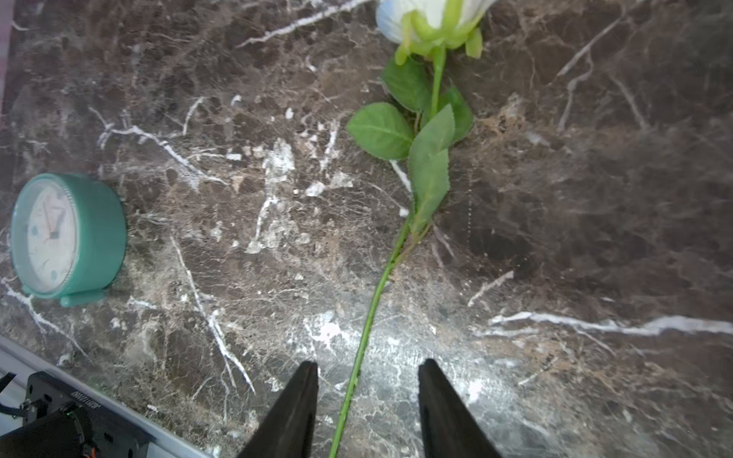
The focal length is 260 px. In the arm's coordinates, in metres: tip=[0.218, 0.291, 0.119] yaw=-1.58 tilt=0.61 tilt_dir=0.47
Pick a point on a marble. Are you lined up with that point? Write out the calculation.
Marble: at (563, 290)
Going straight down, the gripper lands at: (408, 310)
Error right in the image ≈ 0.102 m
Error up in the image ≈ 0.019 m
Image right, in the arm's axes = (cos(yaw), sin(yaw)) = (cos(-1.58), sin(-1.58)) = (-0.009, -1.000)
Image up, in the arm's axes = (-sin(yaw), cos(yaw)) = (1.000, -0.009)
Move = error right · image right + error up · image up = 0.102 · (-0.009, -1.000) + 0.019 · (1.000, -0.009) = (0.018, -0.102) m
New position = tip + move = (0.218, 0.291) + (0.018, -0.102) = (0.236, 0.189) m
Distance to move = √(0.018² + (-0.102)²) = 0.104 m
Lined up (within 0.02 m)? 0.104 ≥ 0.02, so no
